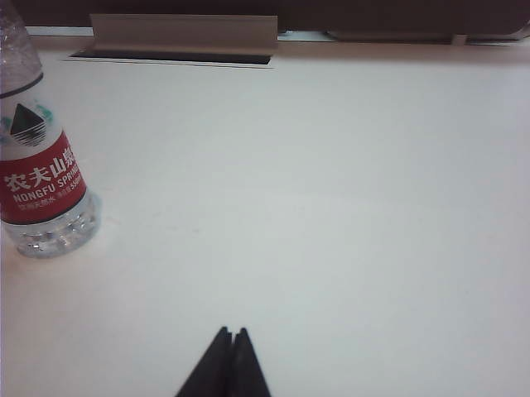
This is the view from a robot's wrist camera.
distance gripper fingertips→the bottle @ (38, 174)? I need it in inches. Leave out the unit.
8.7
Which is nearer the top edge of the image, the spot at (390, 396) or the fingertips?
the fingertips
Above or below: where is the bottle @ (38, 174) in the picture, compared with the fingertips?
above
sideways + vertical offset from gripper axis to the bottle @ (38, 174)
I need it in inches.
5.9 to the left, then 1.5 down
